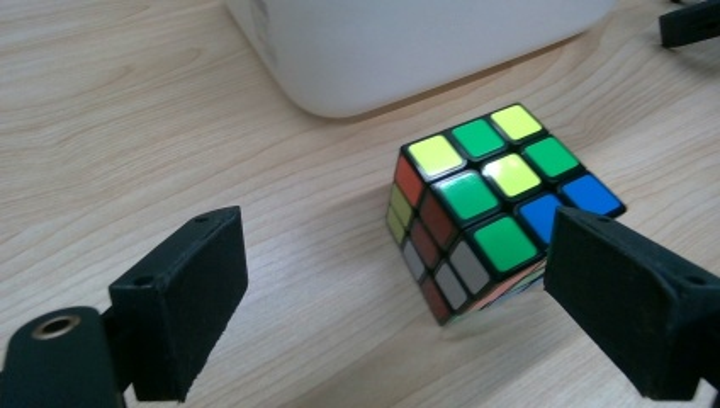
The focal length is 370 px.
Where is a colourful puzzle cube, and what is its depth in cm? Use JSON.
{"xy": [488, 174], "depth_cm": 12.5}
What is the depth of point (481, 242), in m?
0.11
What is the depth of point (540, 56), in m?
0.25
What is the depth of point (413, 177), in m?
0.13
